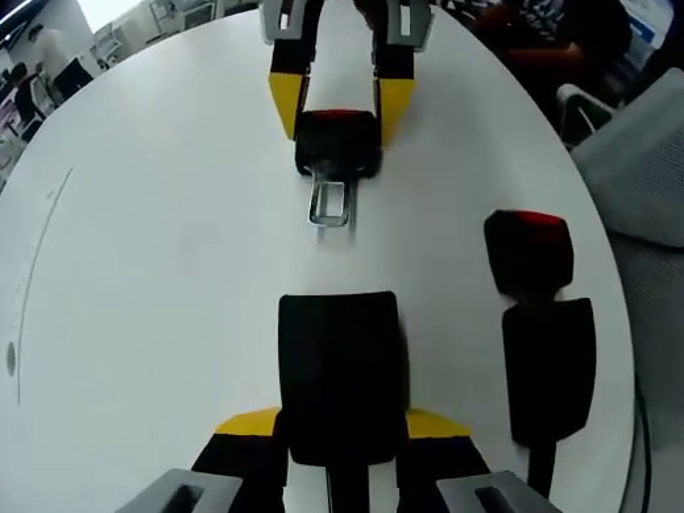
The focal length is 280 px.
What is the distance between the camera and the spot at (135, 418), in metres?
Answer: 0.117 m
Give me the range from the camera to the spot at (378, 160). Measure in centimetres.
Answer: 18.2 cm
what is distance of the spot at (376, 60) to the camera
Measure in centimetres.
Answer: 13.6 cm
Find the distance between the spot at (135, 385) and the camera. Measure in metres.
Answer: 0.126 m
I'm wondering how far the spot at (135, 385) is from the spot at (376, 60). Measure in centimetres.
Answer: 24.8 cm
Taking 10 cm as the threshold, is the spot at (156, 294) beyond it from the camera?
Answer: yes
